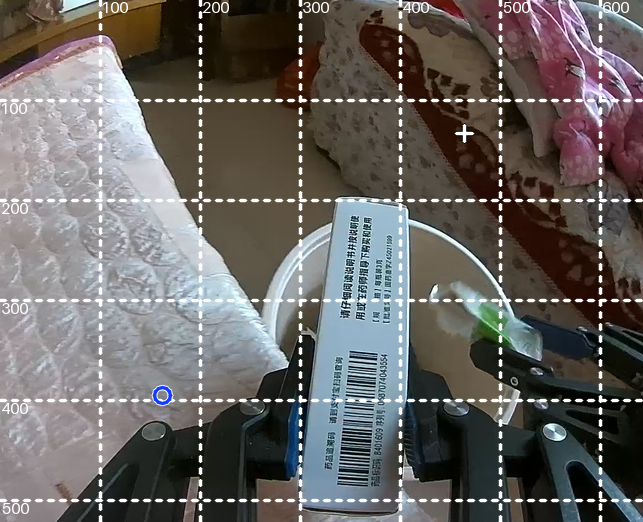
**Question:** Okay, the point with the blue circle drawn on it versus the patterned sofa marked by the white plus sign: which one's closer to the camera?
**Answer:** the point with the blue circle drawn on it

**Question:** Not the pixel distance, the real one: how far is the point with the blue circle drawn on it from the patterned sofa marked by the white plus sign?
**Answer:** around 55.9 cm

